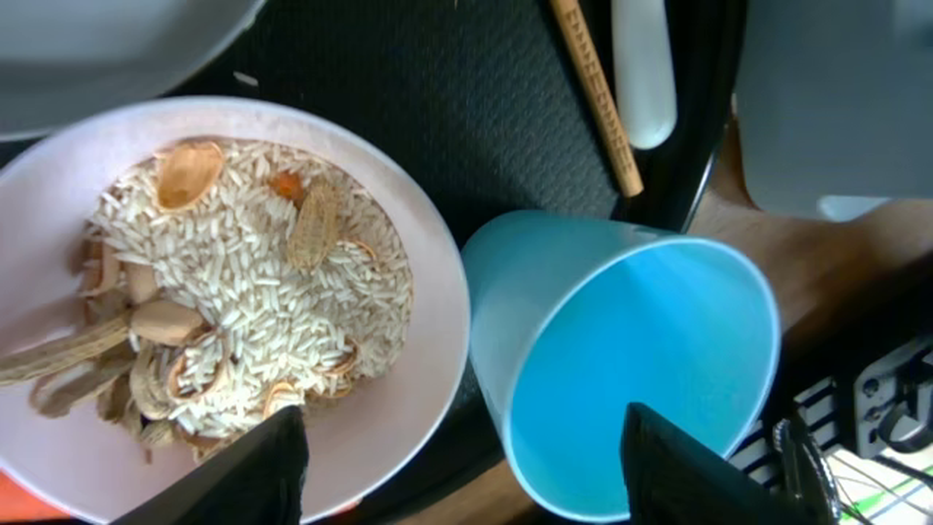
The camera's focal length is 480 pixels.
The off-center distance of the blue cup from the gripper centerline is 5.6cm right.
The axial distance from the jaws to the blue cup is 7.0cm.
